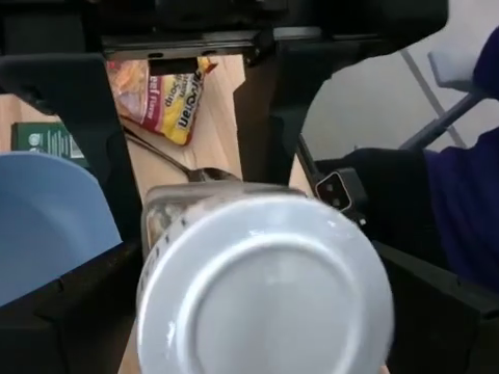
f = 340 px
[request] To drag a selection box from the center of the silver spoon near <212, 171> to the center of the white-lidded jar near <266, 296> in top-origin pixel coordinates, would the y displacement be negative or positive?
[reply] Positive.
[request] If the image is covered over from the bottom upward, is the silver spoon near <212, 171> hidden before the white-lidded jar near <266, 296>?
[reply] No.
